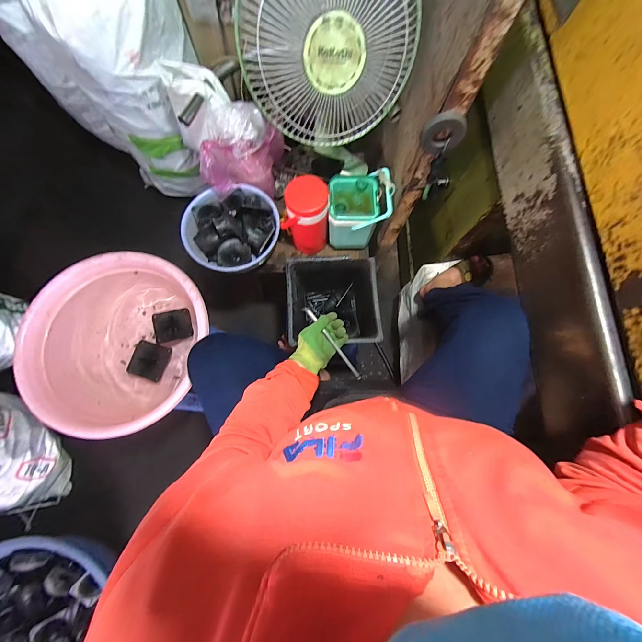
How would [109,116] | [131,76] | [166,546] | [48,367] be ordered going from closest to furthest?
[166,546]
[48,367]
[131,76]
[109,116]

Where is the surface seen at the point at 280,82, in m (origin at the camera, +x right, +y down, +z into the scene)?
(-0.082, -0.480, 0.577)

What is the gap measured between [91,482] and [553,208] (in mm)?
1768

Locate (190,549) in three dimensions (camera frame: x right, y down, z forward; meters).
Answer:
(-0.077, 0.136, 0.170)

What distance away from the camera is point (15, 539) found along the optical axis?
3.460 feet

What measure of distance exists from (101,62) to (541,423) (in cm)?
128.9

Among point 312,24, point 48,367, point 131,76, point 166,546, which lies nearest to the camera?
point 166,546

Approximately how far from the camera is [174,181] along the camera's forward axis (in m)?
1.219

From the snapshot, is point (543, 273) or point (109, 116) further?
point (109, 116)

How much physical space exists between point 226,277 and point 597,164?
107.3 cm

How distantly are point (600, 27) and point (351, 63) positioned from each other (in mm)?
380

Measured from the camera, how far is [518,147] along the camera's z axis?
0.571 metres

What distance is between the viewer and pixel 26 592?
103.7 centimetres

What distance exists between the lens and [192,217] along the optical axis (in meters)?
0.813

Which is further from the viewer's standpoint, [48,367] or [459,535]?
[48,367]

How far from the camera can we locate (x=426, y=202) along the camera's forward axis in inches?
40.00

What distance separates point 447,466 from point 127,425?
688 mm

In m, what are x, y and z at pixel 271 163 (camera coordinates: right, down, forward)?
(-0.150, -0.478, 0.871)

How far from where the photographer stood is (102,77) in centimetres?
77.1

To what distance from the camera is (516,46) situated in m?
0.569

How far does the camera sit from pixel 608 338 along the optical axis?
40.9 centimetres

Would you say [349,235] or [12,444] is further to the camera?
[12,444]

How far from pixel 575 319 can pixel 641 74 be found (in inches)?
13.04
